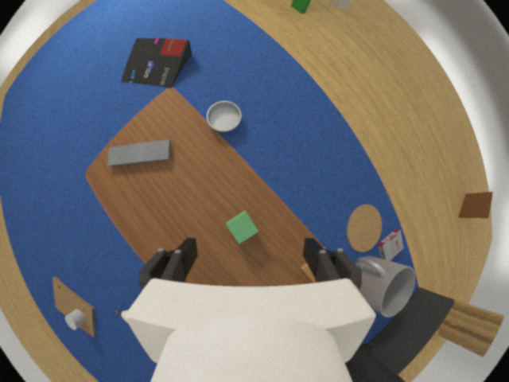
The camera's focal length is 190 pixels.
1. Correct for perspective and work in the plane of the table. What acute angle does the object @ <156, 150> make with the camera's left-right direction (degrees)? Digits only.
3
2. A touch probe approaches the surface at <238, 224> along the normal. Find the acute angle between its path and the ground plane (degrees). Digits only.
90
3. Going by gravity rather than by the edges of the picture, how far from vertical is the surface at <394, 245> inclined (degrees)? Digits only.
90
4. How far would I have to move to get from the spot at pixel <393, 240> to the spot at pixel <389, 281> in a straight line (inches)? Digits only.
5.6
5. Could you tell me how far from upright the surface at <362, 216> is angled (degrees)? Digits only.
90
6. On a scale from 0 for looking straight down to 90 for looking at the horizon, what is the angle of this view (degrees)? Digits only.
8
